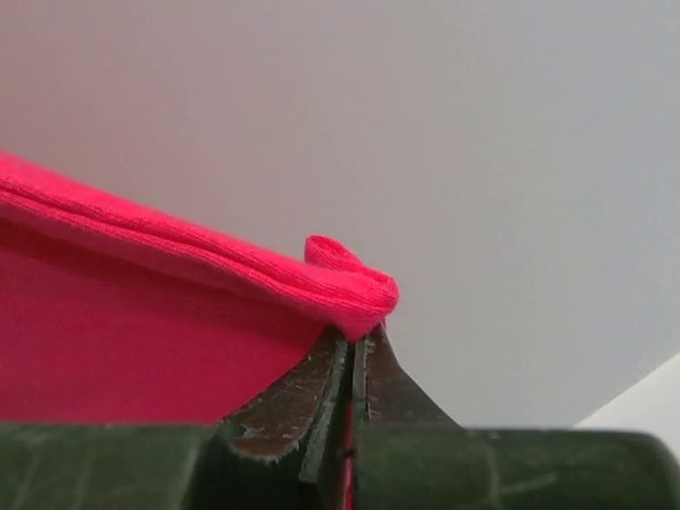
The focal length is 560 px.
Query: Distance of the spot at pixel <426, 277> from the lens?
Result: 0.355 m.
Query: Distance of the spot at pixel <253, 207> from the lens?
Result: 0.312 m.
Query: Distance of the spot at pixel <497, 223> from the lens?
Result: 0.335 m.
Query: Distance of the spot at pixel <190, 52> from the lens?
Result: 0.259 m.
